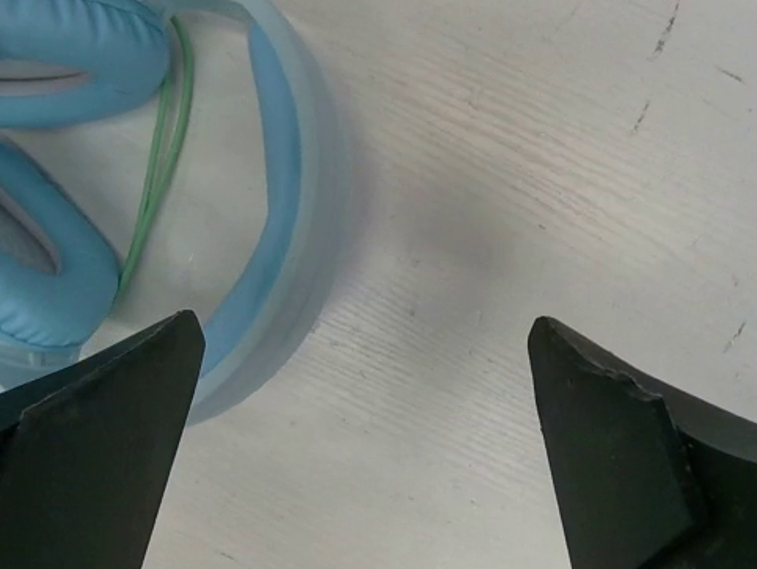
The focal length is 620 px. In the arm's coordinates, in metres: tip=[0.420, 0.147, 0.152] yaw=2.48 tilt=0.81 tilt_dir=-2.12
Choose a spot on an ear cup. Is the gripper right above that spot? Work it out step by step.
Ear cup: at (101, 44)
Spot straight below the gripper: (410, 276)
Gap right in the picture ≈ -0.104 m
Gap up in the picture ≈ 0.086 m
Picture right, in the arm's axes = (cos(yaw), sin(yaw)) = (cos(2.48), sin(2.48)) = (-0.789, 0.614)
Picture up, in the arm's axes = (-sin(yaw), cos(yaw)) = (-0.614, -0.789)
Move = gap right × picture right + gap up × picture up = -0.104 × (-0.789, 0.614) + 0.086 × (-0.614, -0.789) = (0.029, -0.132) m
Goal = tip + move = (0.420, 0.147) + (0.029, -0.132) = (0.449, 0.015) m
Distance to move = √(0.029² + (-0.132)²) = 0.135 m
Lined up (within 0.02 m)? 0.135 ≥ 0.02, so no
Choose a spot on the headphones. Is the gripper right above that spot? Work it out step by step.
Headphones: at (60, 2)
Spot straight below the gripper: (410, 276)
Gap right in the picture ≈ -0.110 m
Gap up in the picture ≈ 0.097 m
Picture right, in the arm's axes = (cos(yaw), sin(yaw)) = (cos(2.48), sin(2.48)) = (-0.789, 0.614)
Picture up, in the arm's axes = (-sin(yaw), cos(yaw)) = (-0.614, -0.789)
Move = gap right × picture right + gap up × picture up = -0.110 × (-0.789, 0.614) + 0.097 × (-0.614, -0.789) = (0.027, -0.144) m
Goal = tip + move = (0.420, 0.147) + (0.027, -0.144) = (0.447, 0.003) m
Distance to move = √(0.027² + (-0.144)²) = 0.147 m
Lined up (within 0.02 m)? 0.147 ≥ 0.02, so no
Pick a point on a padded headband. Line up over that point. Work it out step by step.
Padded headband: at (272, 307)
Spot straight below the gripper: (410, 276)
Gap right in the picture ≈ -0.037 m
Gap up in the picture ≈ -0.002 m
Picture right, in the arm's axes = (cos(yaw), sin(yaw)) = (cos(2.48), sin(2.48)) = (-0.789, 0.614)
Picture up, in the arm's axes = (-sin(yaw), cos(yaw)) = (-0.614, -0.789)
Move = gap right × picture right + gap up × picture up = -0.037 × (-0.789, 0.614) + (-0.002) × (-0.614, -0.789) = (0.030, -0.021) m
Goal = tip + move = (0.420, 0.147) + (0.030, -0.021) = (0.450, 0.126) m
Distance to move = √(0.030² + (-0.021)²) = 0.037 m
Lined up before the move (within 0.02 m)? 0.037 ≥ 0.02, so no
